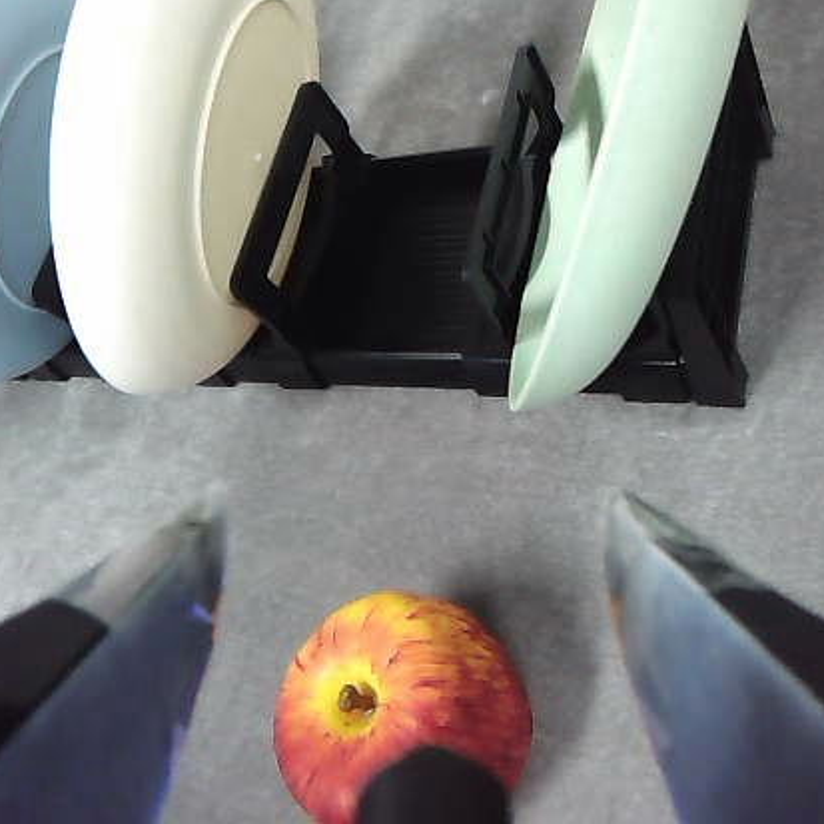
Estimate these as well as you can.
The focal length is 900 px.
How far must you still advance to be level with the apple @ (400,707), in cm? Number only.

8

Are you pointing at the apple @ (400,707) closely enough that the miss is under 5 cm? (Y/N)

N

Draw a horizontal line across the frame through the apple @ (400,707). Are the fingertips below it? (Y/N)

N

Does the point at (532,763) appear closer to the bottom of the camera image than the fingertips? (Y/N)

Y

